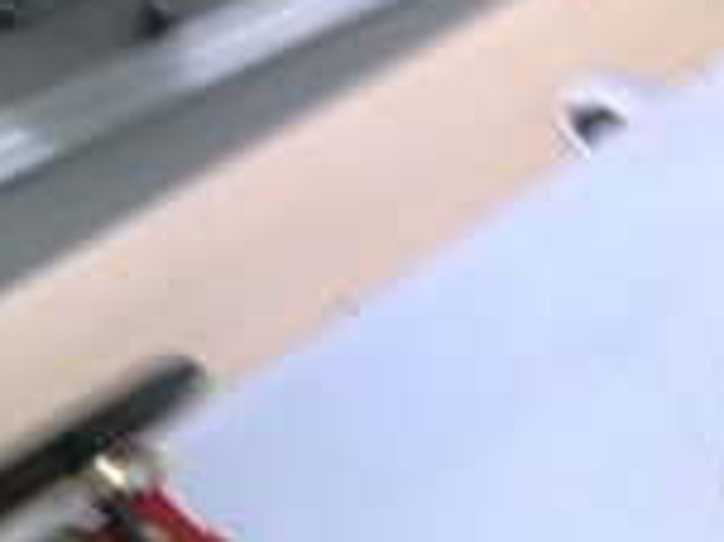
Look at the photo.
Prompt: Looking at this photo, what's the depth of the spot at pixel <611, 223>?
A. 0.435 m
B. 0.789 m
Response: A

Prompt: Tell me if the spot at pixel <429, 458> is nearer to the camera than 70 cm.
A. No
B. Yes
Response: B

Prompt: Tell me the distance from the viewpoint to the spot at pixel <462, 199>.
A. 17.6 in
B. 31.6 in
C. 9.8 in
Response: A

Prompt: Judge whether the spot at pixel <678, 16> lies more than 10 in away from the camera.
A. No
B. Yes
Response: B

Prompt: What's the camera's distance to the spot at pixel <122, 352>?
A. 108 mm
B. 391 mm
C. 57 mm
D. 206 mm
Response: B

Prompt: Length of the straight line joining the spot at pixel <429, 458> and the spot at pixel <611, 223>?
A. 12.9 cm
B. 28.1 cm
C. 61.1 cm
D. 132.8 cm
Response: A

